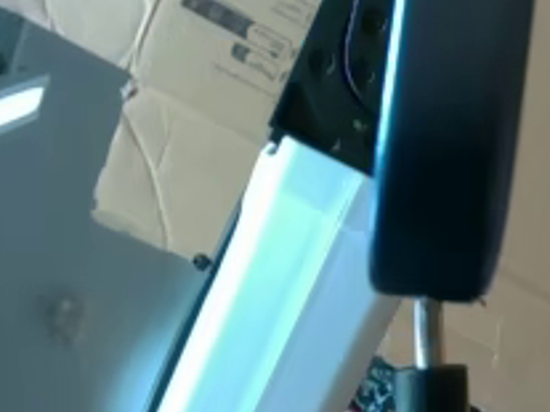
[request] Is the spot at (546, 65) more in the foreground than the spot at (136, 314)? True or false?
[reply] True
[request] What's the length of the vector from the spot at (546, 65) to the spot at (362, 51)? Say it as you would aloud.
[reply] Six hundred six millimetres
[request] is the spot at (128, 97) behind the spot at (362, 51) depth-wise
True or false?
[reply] True
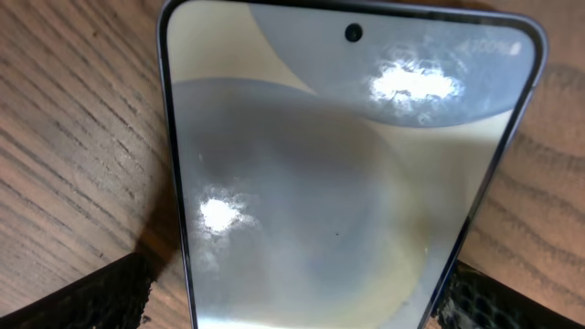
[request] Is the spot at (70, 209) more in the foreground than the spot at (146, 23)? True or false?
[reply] False
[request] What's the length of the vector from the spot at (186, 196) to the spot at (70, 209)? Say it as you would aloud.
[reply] Thirty-seven millimetres
